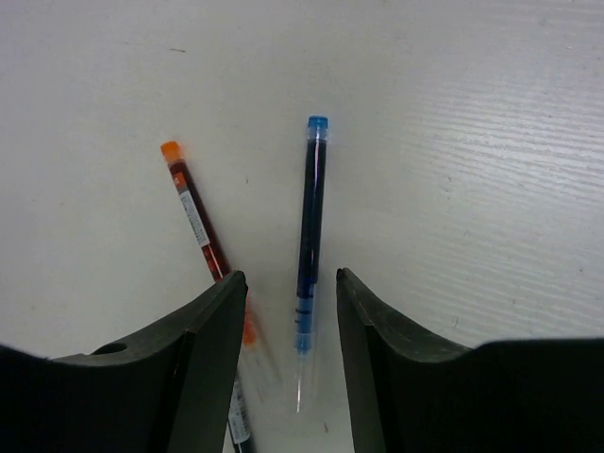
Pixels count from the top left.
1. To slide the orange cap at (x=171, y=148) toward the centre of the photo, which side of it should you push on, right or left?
left
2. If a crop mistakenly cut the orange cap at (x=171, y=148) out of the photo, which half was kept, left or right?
right
